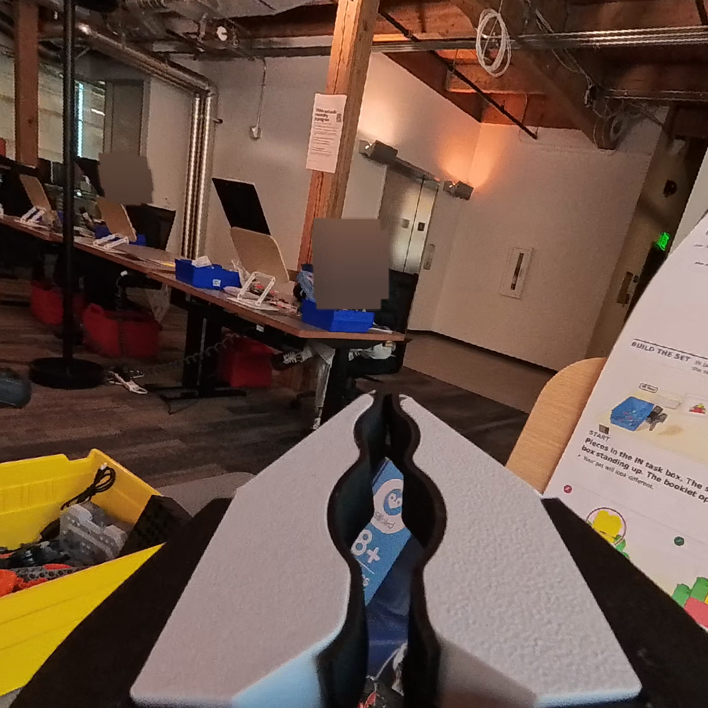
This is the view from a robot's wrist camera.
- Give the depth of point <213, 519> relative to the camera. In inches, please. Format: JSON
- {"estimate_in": 3.5}
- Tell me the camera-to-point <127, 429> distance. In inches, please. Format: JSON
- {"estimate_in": 107.7}
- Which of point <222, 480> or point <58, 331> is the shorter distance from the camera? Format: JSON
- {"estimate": "point <222, 480>"}
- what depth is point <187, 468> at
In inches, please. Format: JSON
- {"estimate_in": 95.6}
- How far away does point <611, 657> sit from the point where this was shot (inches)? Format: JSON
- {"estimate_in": 2.4}
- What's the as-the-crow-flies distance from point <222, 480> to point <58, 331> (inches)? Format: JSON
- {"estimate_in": 158.5}
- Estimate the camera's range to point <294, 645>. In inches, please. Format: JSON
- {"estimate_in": 2.6}
